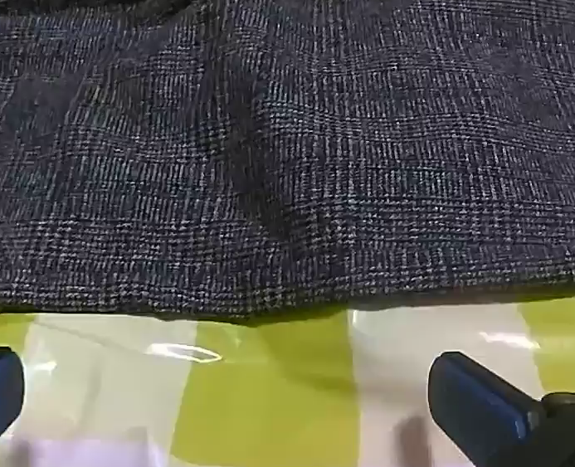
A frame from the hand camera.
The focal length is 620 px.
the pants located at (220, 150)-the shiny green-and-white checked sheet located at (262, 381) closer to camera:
the shiny green-and-white checked sheet
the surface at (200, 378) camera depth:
7.2 inches
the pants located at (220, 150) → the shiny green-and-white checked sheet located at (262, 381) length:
3.5 inches
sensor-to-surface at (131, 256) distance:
8.0 inches
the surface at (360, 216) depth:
7.6 inches
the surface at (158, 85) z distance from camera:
9.5 inches
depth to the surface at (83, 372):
7.2 inches
